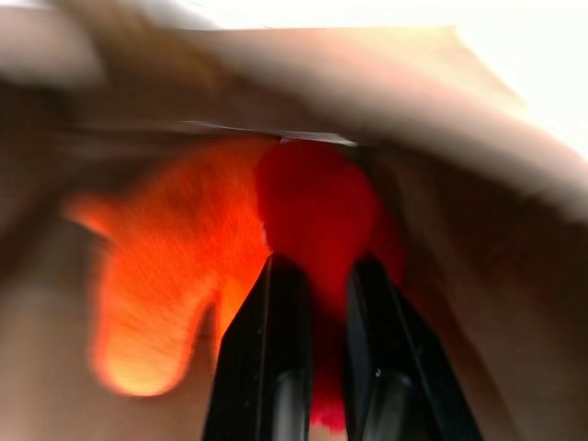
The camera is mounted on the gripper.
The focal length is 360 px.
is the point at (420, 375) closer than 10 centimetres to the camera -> Yes.
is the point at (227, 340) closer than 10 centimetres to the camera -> Yes.
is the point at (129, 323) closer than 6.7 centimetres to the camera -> No.
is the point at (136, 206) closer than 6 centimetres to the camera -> No.
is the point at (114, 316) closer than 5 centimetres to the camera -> No.
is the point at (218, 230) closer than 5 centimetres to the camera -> No.
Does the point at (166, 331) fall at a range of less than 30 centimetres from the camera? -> Yes.
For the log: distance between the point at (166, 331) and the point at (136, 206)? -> ~4.2 centimetres.
